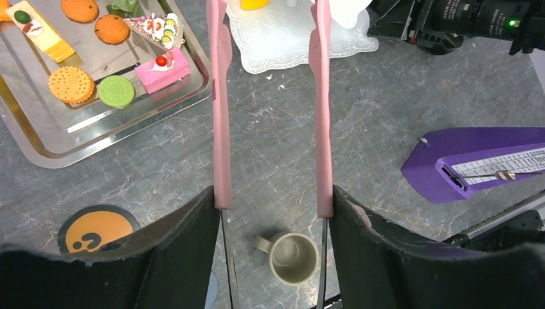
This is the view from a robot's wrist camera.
Horizontal side of the yellow fruit cake @ 27,18 where the fingertips appear: right
Carrying the orange cookie @ 112,31 to the yellow fruit cake @ 27,18 means a horizontal move to the left in the frame.
Relative to the gripper's fingertips, the closer of the pink cake @ 161,71 and the steel tray @ 61,132 is the pink cake.
In this photo, the way the green cookie @ 116,88 must go, left or right, to reach the yellow fruit cake @ 27,18 is left.
The green cookie @ 116,88 is the target; the vertical direction the orange cookie @ 112,31 needs to travel in the image is down.
